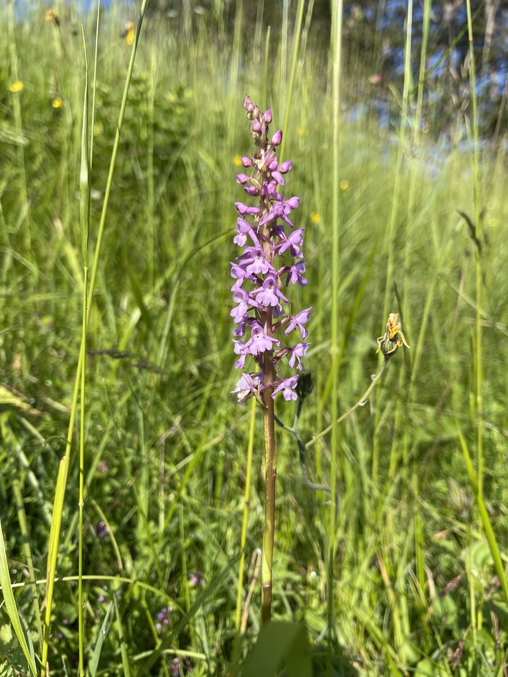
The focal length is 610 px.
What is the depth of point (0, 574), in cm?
21.7
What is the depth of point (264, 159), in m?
0.225
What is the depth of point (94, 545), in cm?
33.5
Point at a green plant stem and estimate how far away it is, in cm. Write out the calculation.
Location: (269, 487)
Edges: (266, 623), (269, 311)
Size in pixels = √((269 - 266)² + (623 - 311)²) = 312 px
Actual size ≈ 11.5 cm
Depth = focal length × actual size / size in pixels = 610 × 11.5 / 312 = 22.5 cm
